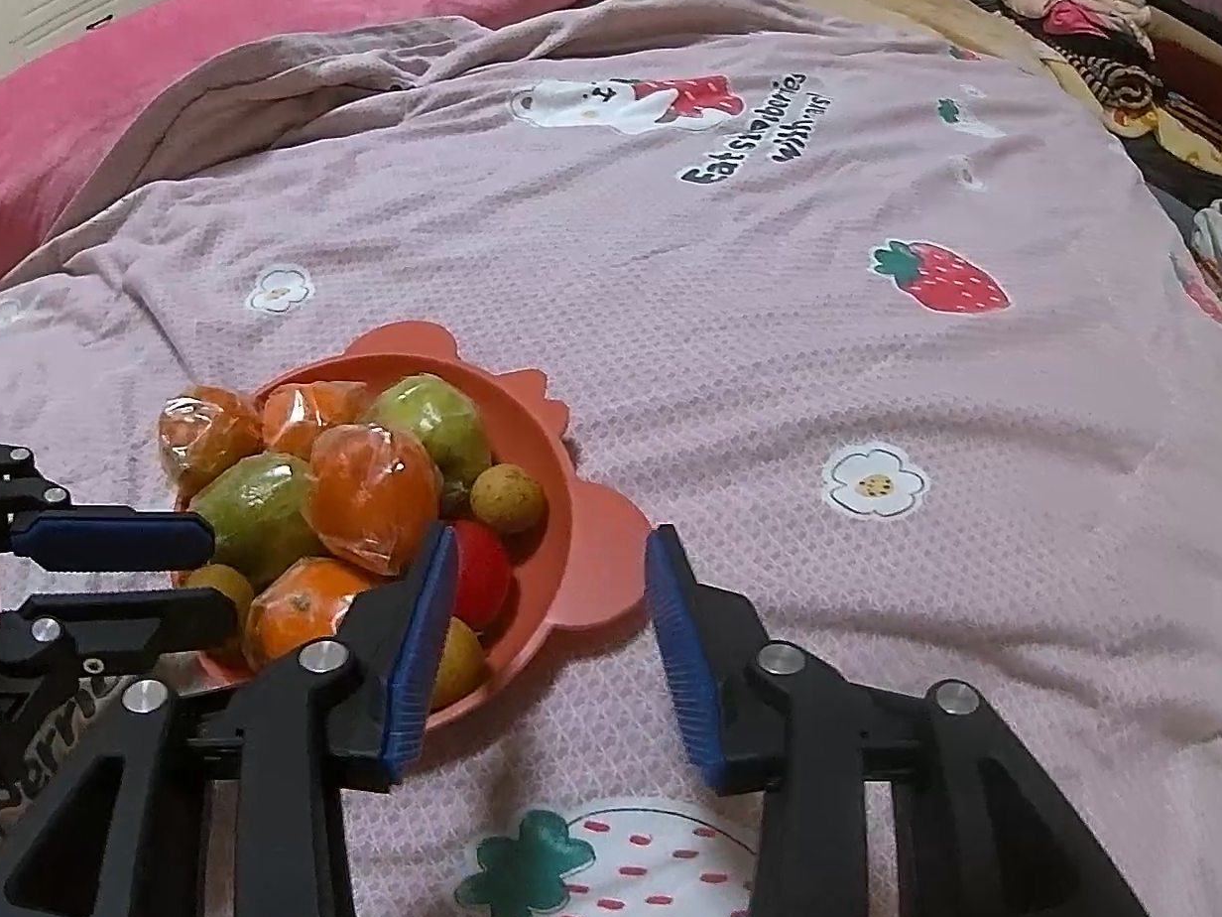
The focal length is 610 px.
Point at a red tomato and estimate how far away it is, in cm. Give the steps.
Location: (482, 555)
Opposite edges: (480, 524), (484, 629)
Size in the image = √((484 - 480)² + (629 - 524)²) = 105 px
Physical size ≈ 2.9 cm
Depth = focal length × physical size / size in the image = 610 × 2.9 / 105 = 16.8 cm
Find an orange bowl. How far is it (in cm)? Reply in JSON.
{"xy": [575, 569], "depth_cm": 15.5}
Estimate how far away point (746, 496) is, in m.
0.181
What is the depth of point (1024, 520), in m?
0.153
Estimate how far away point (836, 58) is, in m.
0.502
